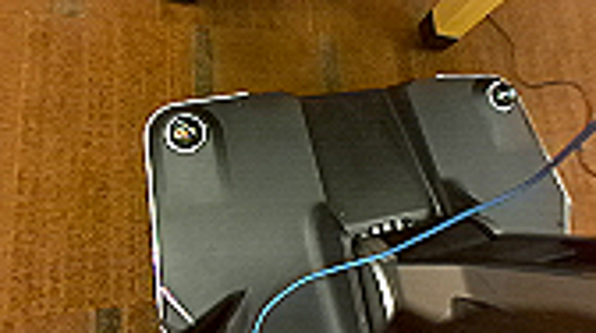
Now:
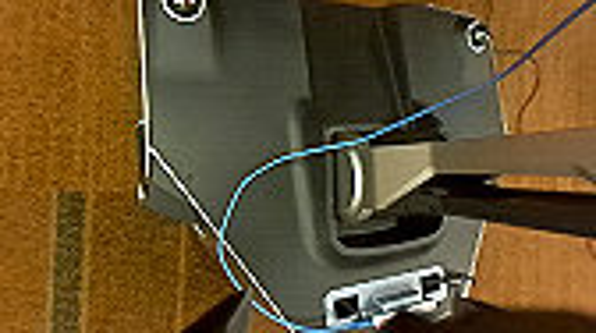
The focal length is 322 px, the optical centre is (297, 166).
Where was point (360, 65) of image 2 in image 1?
[375, 152]
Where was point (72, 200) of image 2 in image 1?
[109, 316]
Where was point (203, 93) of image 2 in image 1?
[213, 218]
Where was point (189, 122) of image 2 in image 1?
[201, 250]
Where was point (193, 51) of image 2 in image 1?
[200, 177]
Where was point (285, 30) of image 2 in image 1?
[290, 136]
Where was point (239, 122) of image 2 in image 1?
[252, 241]
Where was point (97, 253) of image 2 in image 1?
out of view
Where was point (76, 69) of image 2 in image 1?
[108, 188]
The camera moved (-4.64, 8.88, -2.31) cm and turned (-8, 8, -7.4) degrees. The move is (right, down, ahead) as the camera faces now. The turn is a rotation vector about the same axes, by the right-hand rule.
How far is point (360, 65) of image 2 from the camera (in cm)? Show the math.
Same point in image 1: (375, 152)
Lens distortion: small
With the camera's turn undone = (375, 152) rotated by (8, -8, 7.4) degrees = (333, 115)
Shift in y = 115 - 65 = 50 px
Pixels from centre = 115 - 166 = -51 px
Depth = (focal length * move down - pixels from centre * move ahead) / shift = (322 * 8.88 - (-51) * (-2.31)) / 50 = (2859.36 - 117.81) / 50 = 2741.55 / 50 = 54.8 cm
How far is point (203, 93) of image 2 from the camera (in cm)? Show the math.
Same point in image 1: (213, 218)
Lens distortion: small
With the camera's turn undone = (213, 218) rotated by (8, -8, 7.4) degrees = (161, 159)
Shift in y = 159 - 93 = 66 px
Pixels from centre = 159 - 166 = -7 px
Depth = (focal length * move down - pixels from centre * move ahead) / shift = (322 * 8.88 - (-7) * (-2.31)) / 66 = (2859.36 - 16.17) / 66 = 2843.19 / 66 = 43.1 cm
